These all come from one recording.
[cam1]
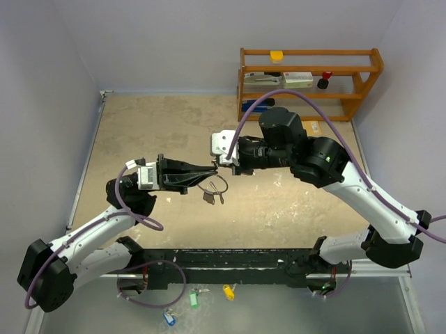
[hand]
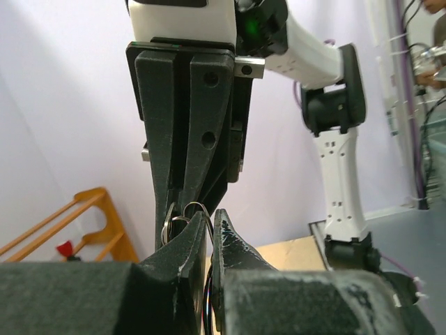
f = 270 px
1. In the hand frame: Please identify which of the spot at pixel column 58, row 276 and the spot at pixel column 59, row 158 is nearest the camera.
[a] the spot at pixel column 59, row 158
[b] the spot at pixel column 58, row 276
[b]
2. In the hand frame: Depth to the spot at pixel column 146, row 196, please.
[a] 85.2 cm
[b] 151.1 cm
[a]
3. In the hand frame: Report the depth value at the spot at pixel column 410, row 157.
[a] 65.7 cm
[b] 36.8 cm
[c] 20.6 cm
[a]
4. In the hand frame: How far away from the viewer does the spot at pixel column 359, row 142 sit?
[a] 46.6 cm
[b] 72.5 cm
[b]
